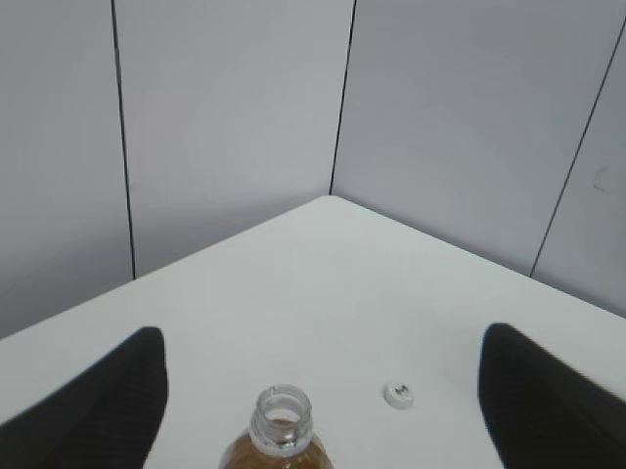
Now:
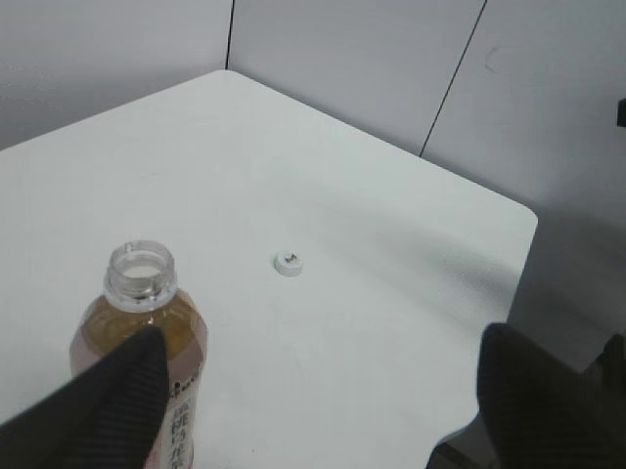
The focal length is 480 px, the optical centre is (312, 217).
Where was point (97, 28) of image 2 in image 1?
[225, 169]
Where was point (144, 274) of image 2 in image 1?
[283, 416]
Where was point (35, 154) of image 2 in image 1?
[169, 280]
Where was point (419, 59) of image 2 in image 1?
[521, 181]
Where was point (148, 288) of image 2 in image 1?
[289, 434]
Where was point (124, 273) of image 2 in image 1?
[267, 415]
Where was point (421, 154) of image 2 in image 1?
[531, 274]
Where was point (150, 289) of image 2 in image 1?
[291, 435]
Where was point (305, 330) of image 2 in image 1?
out of view
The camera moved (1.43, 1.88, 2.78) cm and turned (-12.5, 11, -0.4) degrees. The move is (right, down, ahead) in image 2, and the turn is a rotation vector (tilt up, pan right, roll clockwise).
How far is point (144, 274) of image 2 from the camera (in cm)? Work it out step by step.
Same point in image 1: (283, 416)
Lens distortion: small
With the camera's turn undone = (283, 416) rotated by (12.5, -11, 0.4) degrees = (192, 305)
Parallax in x = 192 − 144 = 48 px
Pixels from centre = 192 − 312 = -120 px
Depth = (focal length × move right − pixels from centre × move ahead) ÷ parallax = (480 × 1.43 − (-120) × 2.78) ÷ 48 = (686.4 − (-333.6)) ÷ 48 = 1020 ÷ 48 = 21.2 cm
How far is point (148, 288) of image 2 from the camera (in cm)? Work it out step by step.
Same point in image 1: (289, 434)
Lens distortion: small
With the camera's turn undone = (289, 434) rotated by (12.5, -11, 0.4) degrees = (198, 321)
Parallax in x = 198 − 148 = 50 px
Pixels from centre = 198 − 312 = -114 px
Depth = (focal length × move right − pixels from centre × move ahead) ÷ parallax = (480 × 1.43 − (-114) × 2.78) ÷ 50 = (686.4 − (-316.92)) ÷ 50 = 1003.32 ÷ 50 = 20.1 cm
